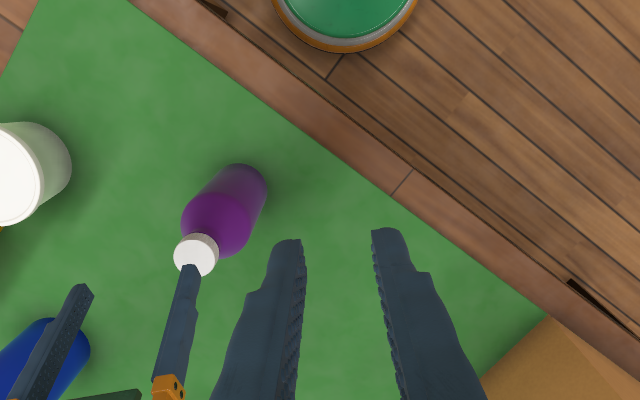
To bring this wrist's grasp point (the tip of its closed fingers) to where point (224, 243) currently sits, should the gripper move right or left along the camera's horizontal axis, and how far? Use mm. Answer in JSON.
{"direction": "left", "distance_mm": 101}

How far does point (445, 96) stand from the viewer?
4.304 feet

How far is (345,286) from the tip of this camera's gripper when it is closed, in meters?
0.48

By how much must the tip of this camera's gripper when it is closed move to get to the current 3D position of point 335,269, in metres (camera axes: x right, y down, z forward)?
(0.015, 0.080, 0.459)

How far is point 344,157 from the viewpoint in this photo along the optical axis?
0.58 metres

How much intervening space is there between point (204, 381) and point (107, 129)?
41.2 cm

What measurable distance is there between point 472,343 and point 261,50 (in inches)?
20.57

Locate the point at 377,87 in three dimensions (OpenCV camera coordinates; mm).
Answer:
(174, -340, 1307)

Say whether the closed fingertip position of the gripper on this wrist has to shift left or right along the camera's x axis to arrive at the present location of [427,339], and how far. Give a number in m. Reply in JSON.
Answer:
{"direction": "right", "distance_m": 0.017}

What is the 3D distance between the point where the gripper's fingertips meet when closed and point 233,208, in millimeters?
294

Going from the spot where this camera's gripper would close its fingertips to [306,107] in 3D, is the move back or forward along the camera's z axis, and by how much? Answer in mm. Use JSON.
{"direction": "forward", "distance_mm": 394}

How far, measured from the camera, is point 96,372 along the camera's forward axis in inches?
27.06

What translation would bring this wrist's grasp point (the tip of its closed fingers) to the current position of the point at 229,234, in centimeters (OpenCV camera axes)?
(-9.7, 1.4, 26.4)

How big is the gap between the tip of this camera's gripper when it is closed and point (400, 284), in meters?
0.05

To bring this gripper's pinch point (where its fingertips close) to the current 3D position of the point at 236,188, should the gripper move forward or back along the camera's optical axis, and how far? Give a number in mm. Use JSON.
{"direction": "forward", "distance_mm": 314}

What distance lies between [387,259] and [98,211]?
1.872ft

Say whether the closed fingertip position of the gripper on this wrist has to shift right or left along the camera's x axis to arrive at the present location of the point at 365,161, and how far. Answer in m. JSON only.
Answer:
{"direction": "right", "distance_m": 0.054}

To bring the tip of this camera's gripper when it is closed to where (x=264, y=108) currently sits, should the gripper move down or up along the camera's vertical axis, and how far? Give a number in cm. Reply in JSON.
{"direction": "up", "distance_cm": 13.8}

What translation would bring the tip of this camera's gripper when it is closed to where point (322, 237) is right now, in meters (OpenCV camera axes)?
(-0.004, 0.032, 0.443)

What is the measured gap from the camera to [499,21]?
1.25m
